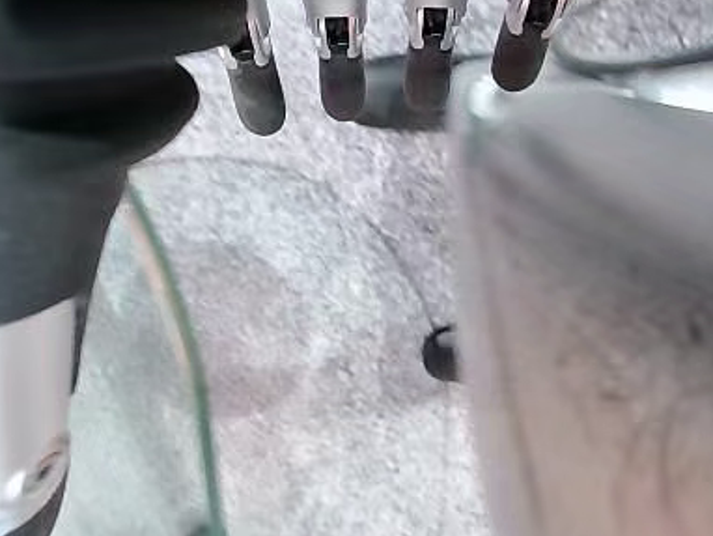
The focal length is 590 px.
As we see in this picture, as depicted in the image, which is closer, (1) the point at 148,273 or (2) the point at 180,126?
(2) the point at 180,126

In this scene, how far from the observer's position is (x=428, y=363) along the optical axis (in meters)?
0.67

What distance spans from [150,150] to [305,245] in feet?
1.85

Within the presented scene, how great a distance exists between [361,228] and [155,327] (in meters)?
0.27

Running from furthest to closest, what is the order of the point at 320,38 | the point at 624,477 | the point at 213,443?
the point at 213,443 > the point at 320,38 > the point at 624,477

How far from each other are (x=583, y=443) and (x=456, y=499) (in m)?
0.69

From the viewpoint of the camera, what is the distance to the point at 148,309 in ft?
2.25

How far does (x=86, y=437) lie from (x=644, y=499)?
2.599ft

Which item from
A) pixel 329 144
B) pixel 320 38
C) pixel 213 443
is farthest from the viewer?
pixel 213 443

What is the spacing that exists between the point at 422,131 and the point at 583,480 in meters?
0.51

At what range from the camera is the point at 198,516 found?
79.0 cm

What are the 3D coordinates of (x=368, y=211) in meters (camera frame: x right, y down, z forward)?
(0.013, -0.059, 0.616)

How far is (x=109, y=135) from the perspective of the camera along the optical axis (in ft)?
0.19

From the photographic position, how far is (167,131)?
0.07 meters

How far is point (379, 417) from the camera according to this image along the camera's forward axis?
711 mm

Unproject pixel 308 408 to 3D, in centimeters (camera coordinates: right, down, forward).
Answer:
(-5.6, 16.7, 71.3)

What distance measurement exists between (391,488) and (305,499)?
0.11 meters

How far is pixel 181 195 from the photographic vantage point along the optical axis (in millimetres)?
630

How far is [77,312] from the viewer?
0.07 metres

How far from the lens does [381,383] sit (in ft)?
2.28

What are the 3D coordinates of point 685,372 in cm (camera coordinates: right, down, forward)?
(6.0, 1.9, 10.7)

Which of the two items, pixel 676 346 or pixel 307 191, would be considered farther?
pixel 307 191

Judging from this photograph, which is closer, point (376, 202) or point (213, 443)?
point (376, 202)
